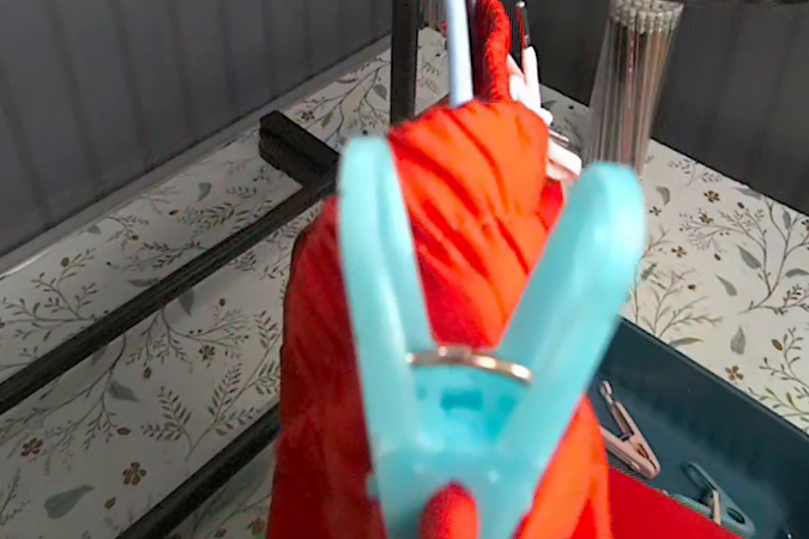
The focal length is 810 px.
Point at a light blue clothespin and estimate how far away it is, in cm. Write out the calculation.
Position in the image: (465, 416)
Edges: (356, 355), (603, 355)
Apparent span = 603 − 356 = 247 px
Physical span ≈ 2.7 cm
Distance = focal length × physical span ÷ apparent span = 810 × 2.7 ÷ 247 = 8.9 cm
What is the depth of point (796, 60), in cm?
79.6
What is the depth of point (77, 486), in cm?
56.9
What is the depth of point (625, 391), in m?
0.637
